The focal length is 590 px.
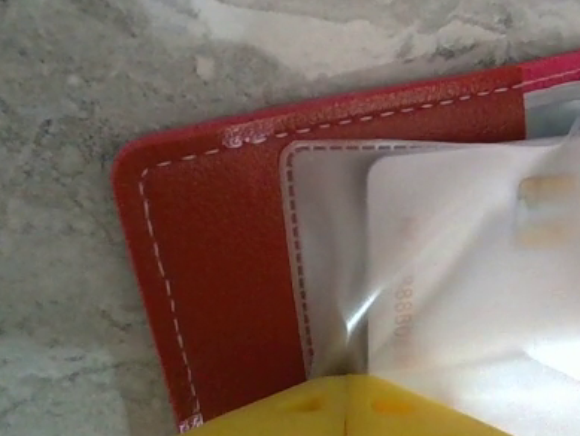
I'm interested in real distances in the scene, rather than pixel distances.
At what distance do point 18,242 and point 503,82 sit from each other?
6.9 centimetres

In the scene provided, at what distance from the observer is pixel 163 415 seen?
92mm

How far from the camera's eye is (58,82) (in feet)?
0.219

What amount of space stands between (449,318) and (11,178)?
2.49 inches

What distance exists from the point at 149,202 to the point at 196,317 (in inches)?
0.71

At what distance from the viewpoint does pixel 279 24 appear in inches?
2.83

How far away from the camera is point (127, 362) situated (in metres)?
0.086

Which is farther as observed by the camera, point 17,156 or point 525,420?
point 525,420

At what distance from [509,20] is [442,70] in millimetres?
13

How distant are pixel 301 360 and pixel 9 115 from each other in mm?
52

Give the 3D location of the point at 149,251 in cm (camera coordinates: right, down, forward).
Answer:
(-1.8, 0.4, 7.7)

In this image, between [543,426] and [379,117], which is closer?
[379,117]

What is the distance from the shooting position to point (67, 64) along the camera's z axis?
66 mm

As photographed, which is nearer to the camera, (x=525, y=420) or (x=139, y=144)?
(x=139, y=144)

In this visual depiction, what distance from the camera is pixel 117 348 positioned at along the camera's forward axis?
0.084 meters

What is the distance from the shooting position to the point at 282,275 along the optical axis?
0.083 metres

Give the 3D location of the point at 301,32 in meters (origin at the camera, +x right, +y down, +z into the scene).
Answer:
(0.002, -0.023, 0.073)

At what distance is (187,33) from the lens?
0.069 m

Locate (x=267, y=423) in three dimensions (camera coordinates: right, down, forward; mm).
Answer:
(-3, 26, 75)

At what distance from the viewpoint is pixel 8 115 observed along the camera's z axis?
0.066 meters

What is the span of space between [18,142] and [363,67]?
4.3 centimetres
